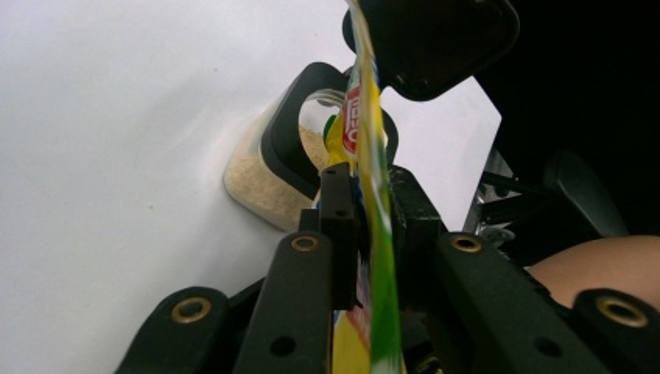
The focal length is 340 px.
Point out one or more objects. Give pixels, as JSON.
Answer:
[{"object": "yellow snack bag", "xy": [372, 156]}]

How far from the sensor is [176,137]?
21.7cm

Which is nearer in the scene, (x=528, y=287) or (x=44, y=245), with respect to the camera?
(x=528, y=287)

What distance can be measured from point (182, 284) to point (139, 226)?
42 mm

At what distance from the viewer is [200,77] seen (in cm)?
23.5

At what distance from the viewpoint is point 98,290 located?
6.90 inches

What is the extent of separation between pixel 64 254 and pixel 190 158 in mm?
85

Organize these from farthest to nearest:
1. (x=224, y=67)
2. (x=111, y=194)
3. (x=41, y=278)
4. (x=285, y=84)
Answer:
(x=285, y=84) > (x=224, y=67) > (x=111, y=194) > (x=41, y=278)

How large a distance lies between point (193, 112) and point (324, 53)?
0.455 feet

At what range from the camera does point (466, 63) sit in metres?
0.18

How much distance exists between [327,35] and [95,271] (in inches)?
10.36

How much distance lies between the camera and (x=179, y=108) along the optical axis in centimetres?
22.2

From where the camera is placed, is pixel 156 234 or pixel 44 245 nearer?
pixel 44 245

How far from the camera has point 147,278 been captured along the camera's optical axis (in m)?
0.19

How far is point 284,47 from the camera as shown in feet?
0.93

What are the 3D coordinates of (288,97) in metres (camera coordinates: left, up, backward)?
(0.021, 0.047, -0.176)

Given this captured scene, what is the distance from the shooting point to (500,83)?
1.18 metres

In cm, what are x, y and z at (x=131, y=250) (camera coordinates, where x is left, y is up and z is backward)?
(11.1, -3.5, -18.8)
